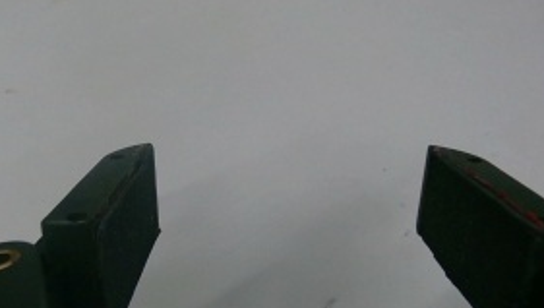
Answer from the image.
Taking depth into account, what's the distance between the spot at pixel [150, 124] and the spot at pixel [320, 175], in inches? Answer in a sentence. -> The actual distance between the spot at pixel [150, 124] and the spot at pixel [320, 175] is close to 2.7 inches.
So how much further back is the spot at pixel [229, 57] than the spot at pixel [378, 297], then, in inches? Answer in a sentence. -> Depth-wise, the spot at pixel [229, 57] exceeds the spot at pixel [378, 297] by 2.5 inches.
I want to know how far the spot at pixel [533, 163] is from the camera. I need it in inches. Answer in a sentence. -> The spot at pixel [533, 163] lies at roughly 6.4 inches from the camera.
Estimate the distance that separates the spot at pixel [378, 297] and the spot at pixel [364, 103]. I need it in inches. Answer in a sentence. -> Taking depth into account, the spot at pixel [378, 297] and the spot at pixel [364, 103] are 3.2 inches apart.
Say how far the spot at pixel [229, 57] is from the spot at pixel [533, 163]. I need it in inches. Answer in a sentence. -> In the real scene, the spot at pixel [229, 57] and the spot at pixel [533, 163] are separated by 5.1 inches, point to point.
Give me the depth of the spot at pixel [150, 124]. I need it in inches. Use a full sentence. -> The distance from the camera to the spot at pixel [150, 124] comes out to 6.5 inches.
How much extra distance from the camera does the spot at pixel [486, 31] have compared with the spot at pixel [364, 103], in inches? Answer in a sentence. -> Depth-wise, the spot at pixel [486, 31] exceeds the spot at pixel [364, 103] by 1.3 inches.
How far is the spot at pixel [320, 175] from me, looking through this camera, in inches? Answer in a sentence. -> Looking through the camera, the spot at pixel [320, 175] is about 6.0 inches away.
